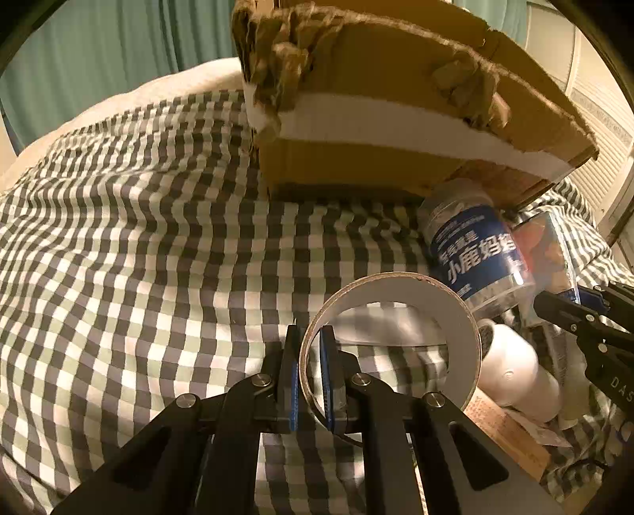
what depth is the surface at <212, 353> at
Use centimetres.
11.7 cm.

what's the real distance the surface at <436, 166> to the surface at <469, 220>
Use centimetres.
3.7 cm.

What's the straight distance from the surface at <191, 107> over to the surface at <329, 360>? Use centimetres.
24.9 cm.

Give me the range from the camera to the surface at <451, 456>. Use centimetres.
4.1 cm.

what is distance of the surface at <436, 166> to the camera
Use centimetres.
12.0 cm.

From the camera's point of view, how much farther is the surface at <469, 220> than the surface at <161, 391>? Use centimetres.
2.2 cm.

